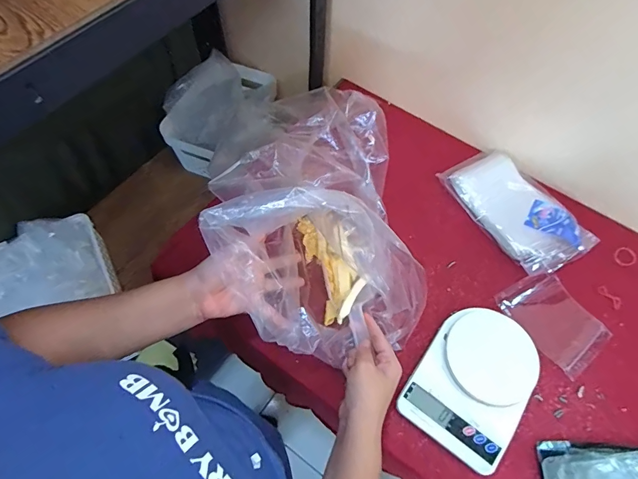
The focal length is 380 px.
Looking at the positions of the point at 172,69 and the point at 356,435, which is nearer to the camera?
the point at 356,435

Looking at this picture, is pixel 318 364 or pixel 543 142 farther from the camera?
pixel 543 142

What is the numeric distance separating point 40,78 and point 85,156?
1.325ft

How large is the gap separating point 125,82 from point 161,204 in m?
0.290

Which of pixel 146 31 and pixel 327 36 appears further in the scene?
pixel 327 36

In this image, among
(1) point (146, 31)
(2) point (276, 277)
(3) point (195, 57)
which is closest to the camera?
(1) point (146, 31)

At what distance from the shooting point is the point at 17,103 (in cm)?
31.5

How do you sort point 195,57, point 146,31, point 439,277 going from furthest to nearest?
point 195,57 → point 439,277 → point 146,31

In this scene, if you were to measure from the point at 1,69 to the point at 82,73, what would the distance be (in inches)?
2.45

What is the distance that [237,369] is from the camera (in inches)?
48.51

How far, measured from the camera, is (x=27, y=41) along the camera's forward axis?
0.995 feet

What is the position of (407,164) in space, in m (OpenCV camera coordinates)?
(0.148, -0.126, 0.639)

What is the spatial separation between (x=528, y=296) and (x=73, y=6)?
1.981 ft

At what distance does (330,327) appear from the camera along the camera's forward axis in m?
0.505

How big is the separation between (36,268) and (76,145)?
0.218 metres

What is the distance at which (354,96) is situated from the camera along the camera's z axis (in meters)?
0.633

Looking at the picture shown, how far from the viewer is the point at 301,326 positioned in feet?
1.458

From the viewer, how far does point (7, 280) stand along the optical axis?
0.621m

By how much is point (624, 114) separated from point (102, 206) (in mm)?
977

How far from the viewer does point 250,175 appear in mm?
502

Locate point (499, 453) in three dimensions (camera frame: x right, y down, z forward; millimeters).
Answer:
(210, 249, 442)

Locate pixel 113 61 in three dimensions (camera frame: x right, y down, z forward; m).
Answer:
(-0.196, -0.169, 0.363)

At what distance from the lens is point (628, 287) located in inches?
22.21
